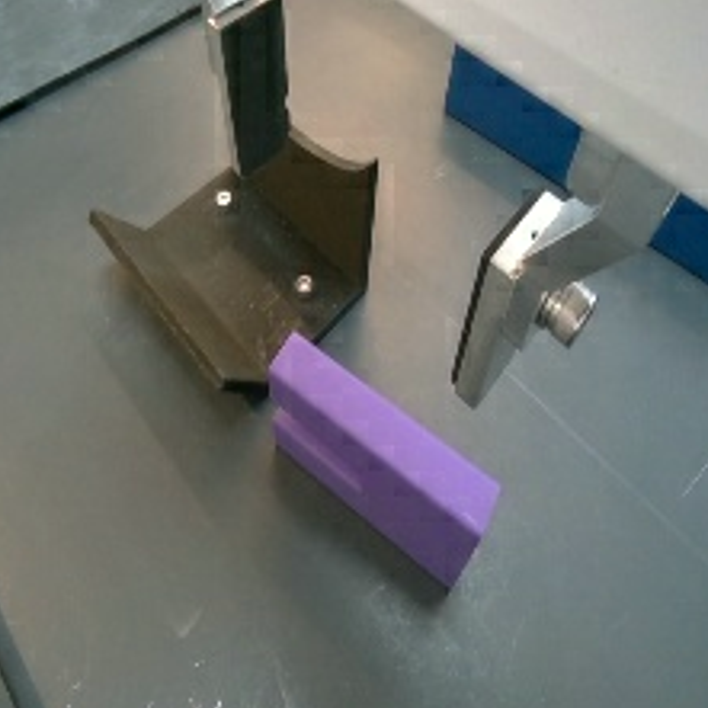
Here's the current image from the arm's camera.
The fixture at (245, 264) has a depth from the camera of 12 inches.
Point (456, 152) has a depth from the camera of 14 inches.
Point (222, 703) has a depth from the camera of 8 inches.
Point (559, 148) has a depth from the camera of 14 inches.
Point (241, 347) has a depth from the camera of 11 inches.
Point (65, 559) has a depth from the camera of 9 inches.
